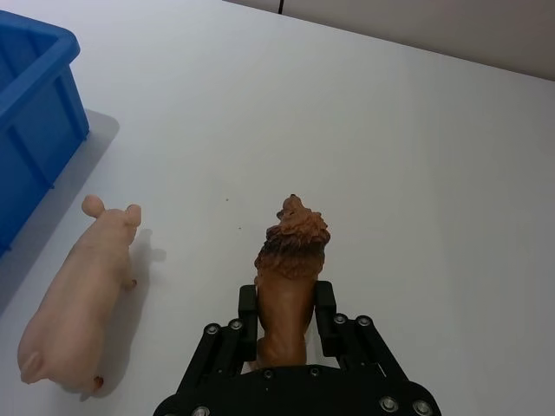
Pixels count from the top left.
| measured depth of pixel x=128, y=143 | 26.5 centimetres |
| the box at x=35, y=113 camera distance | 19.5 centimetres |
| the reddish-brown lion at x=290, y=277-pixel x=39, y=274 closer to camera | the reddish-brown lion at x=290, y=277 |
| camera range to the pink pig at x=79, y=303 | 14.7 centimetres |
